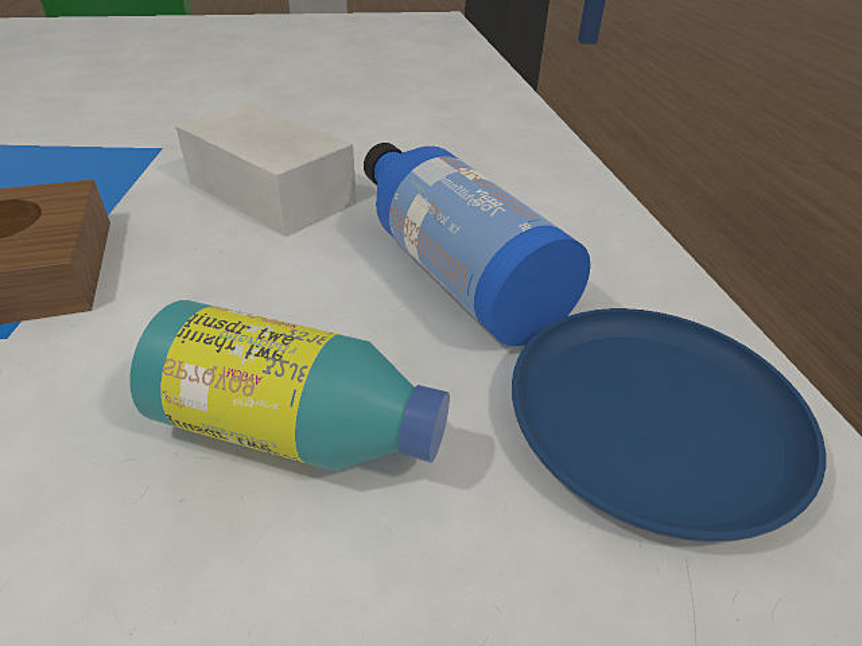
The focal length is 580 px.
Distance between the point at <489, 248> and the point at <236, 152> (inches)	8.2 inches
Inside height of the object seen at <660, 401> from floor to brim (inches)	0.4 inches
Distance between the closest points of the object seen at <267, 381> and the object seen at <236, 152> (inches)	5.0 inches
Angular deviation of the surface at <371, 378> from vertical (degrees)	58 deg
